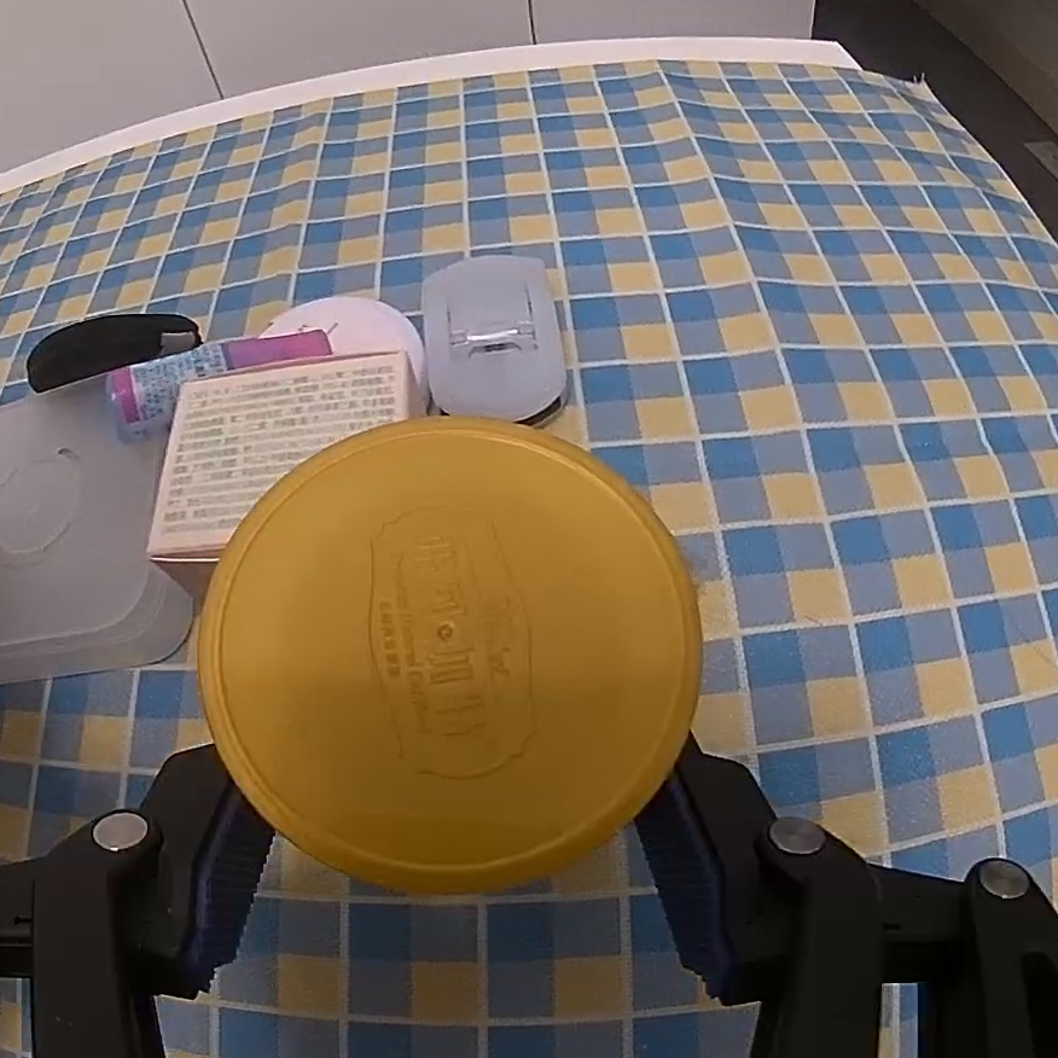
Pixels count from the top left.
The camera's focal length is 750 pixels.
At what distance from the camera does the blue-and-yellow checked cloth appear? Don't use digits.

Seven inches

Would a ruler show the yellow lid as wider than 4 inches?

No

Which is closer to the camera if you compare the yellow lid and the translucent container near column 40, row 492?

The yellow lid

